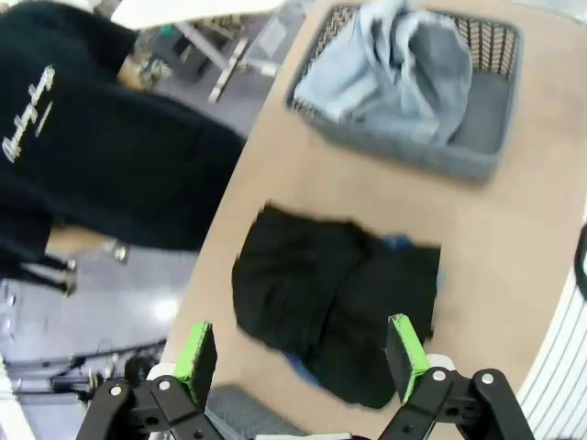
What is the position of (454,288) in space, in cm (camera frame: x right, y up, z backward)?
(22.1, -9.2, -41.0)

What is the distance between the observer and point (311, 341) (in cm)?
41.0

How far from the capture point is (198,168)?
0.665m

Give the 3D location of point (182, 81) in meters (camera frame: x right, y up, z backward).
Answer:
(-0.823, 1.052, -2.255)

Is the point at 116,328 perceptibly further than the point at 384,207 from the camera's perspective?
Yes

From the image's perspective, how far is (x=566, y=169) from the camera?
35.9 cm

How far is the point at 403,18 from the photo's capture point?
0.304m

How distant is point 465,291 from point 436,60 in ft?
1.004

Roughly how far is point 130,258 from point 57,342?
147.7 cm

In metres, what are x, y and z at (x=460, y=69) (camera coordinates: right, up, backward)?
(0.215, 0.194, -0.355)

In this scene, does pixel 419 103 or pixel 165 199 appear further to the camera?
pixel 165 199

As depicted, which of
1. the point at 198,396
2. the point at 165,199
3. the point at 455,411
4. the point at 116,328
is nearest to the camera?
the point at 455,411

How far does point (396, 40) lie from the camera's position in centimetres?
31.0

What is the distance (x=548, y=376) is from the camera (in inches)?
12.47

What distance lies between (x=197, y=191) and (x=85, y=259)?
2.310 m

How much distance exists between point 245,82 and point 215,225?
158.0cm

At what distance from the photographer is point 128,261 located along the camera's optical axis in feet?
6.808

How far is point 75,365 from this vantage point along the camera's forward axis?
1.112 metres

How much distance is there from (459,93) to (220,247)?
47.5 cm

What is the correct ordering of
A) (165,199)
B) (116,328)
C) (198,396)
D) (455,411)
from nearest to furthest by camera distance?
(455,411) → (198,396) → (165,199) → (116,328)

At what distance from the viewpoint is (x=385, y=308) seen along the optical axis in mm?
377

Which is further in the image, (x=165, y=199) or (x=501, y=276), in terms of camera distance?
(x=165, y=199)

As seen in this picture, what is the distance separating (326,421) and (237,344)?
20.3cm
